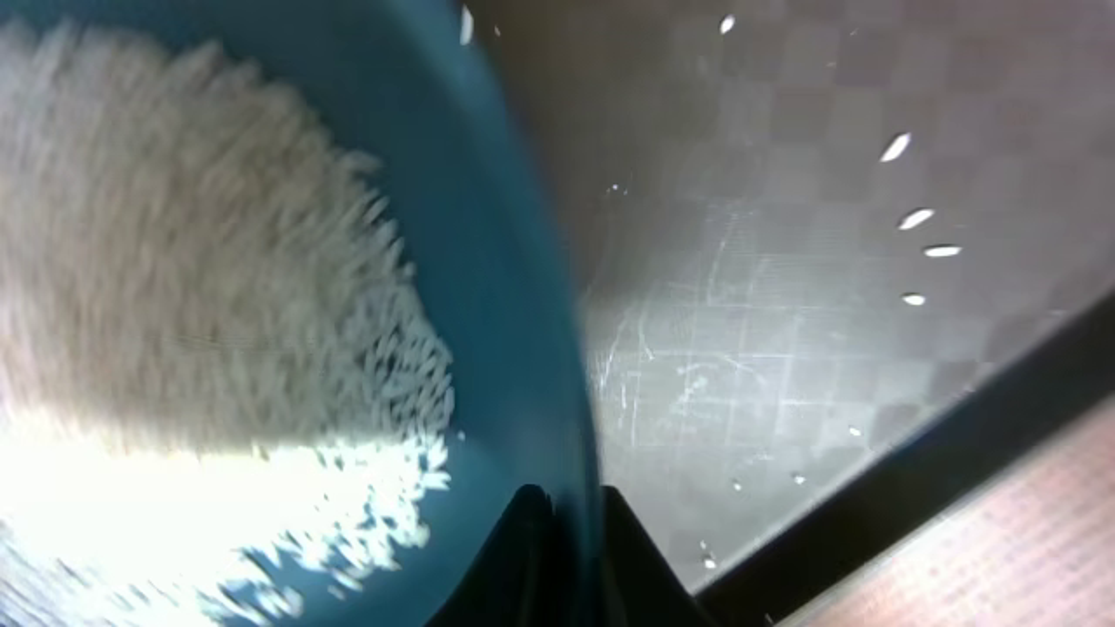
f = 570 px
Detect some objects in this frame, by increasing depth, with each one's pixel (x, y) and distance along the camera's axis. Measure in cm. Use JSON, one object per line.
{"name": "white rice grain", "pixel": [898, 143], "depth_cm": 12.7}
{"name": "white rice grain", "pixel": [218, 354], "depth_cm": 13.2}

